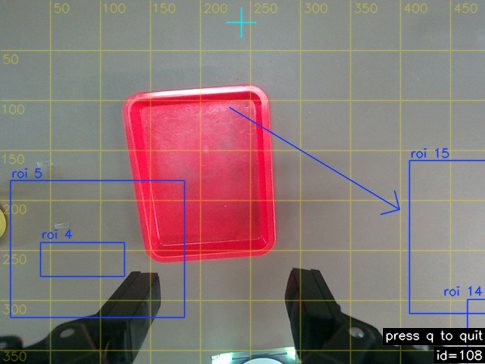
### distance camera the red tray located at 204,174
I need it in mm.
582 mm

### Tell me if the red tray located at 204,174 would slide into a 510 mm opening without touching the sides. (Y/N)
Y

